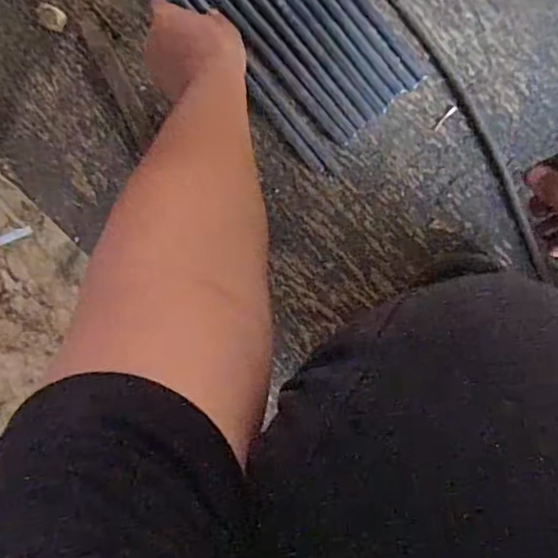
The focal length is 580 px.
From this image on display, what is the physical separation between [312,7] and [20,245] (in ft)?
1.194

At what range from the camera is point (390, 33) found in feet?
1.790

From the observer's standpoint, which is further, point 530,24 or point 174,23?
point 530,24

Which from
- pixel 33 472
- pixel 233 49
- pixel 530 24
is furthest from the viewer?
pixel 530 24

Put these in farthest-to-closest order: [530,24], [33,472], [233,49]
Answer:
[530,24], [233,49], [33,472]

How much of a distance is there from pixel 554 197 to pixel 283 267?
272 millimetres

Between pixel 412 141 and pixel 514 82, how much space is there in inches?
4.42

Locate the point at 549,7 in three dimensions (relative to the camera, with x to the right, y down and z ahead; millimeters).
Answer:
(258, -260, 536)

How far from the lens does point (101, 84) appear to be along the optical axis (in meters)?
0.579

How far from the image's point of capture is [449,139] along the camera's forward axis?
556mm

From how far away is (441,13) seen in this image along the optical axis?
54.5cm

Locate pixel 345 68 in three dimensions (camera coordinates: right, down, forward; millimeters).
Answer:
(65, -201, 554)

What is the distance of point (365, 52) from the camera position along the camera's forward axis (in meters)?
0.549

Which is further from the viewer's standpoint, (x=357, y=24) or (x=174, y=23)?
(x=357, y=24)

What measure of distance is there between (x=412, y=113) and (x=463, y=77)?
0.197 ft

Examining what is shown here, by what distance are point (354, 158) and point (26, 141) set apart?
1.047ft

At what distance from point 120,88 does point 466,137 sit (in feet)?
1.104

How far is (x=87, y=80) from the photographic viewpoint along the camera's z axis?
1.903ft

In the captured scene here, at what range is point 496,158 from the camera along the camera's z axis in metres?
0.549

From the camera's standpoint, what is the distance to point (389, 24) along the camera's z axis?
54.6cm

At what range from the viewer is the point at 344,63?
55.3cm

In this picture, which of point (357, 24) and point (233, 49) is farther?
point (357, 24)

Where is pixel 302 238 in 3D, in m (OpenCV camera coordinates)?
(0.024, -0.041, 0.580)
